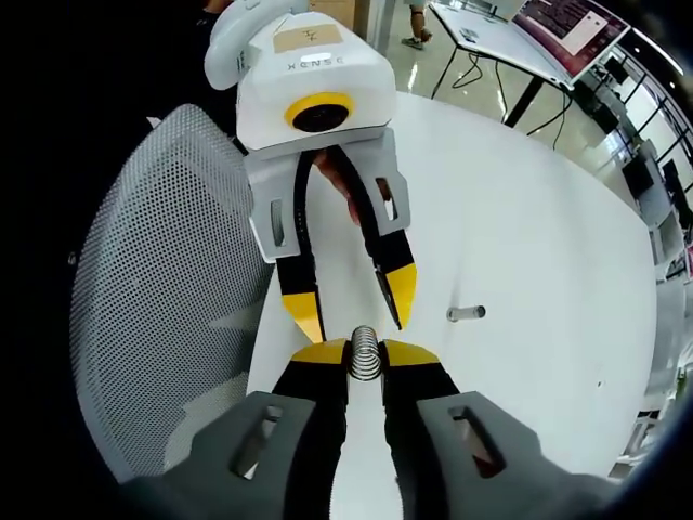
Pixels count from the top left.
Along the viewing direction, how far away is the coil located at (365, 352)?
0.108 m
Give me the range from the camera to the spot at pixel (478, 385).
0.202 m
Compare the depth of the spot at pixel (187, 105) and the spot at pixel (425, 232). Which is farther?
The spot at pixel (425, 232)
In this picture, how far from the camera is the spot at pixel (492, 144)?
0.332 m
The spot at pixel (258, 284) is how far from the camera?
0.244 m
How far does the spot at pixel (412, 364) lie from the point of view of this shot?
0.084 m
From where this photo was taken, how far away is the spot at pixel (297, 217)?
0.125 m
